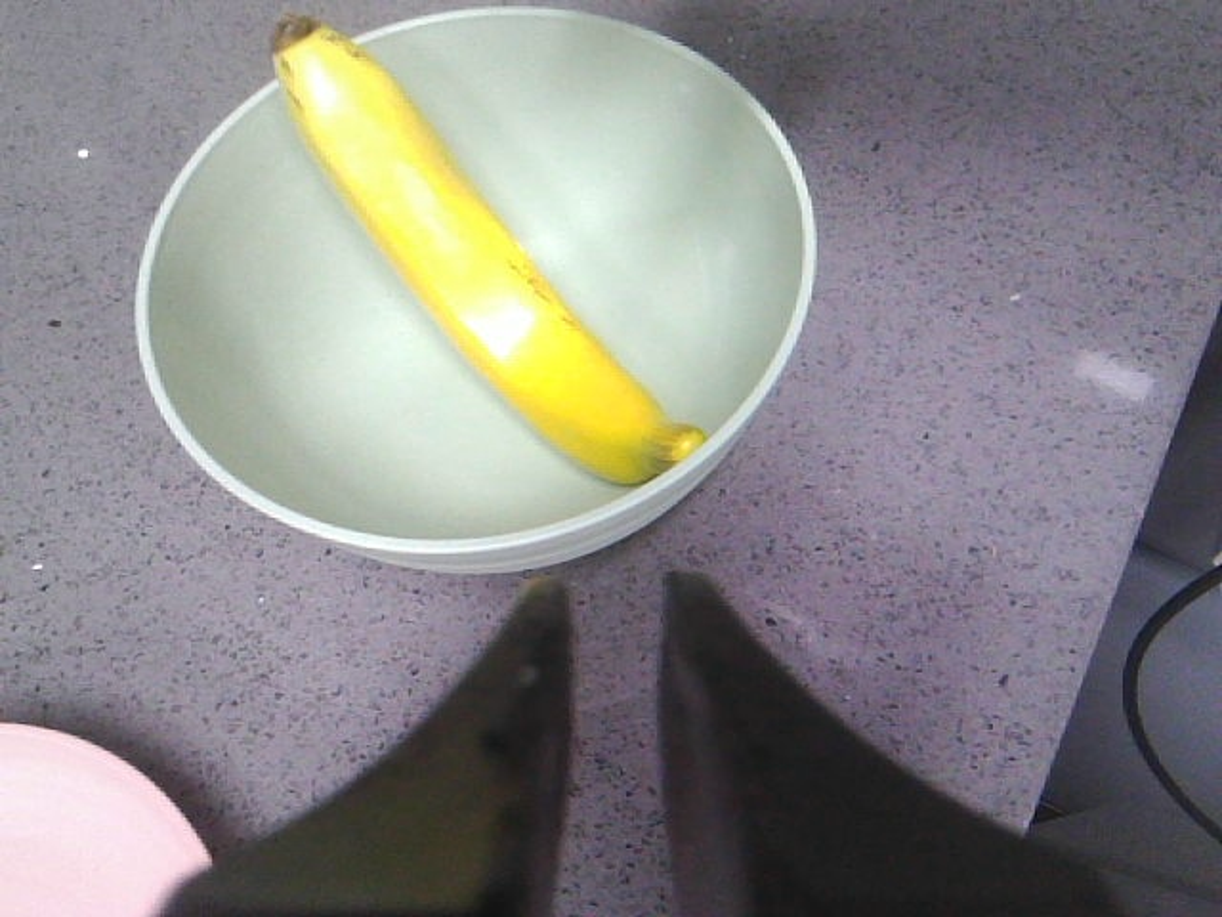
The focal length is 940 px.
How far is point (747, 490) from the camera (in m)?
0.330
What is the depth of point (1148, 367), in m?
0.348
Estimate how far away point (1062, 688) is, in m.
0.297
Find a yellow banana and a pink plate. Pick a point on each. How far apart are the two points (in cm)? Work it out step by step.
Yellow banana: pixel (480, 287), depth ≈ 30.4 cm
Pink plate: pixel (77, 841), depth ≈ 27.6 cm
Difference across the image ≈ 20.0 cm
Depth difference = 30.4 - 27.6 = 2.8 cm
Straight-line distance = √(difference across the image² + depth difference²) = √(20.0² + 2.8²) = 20.2 cm
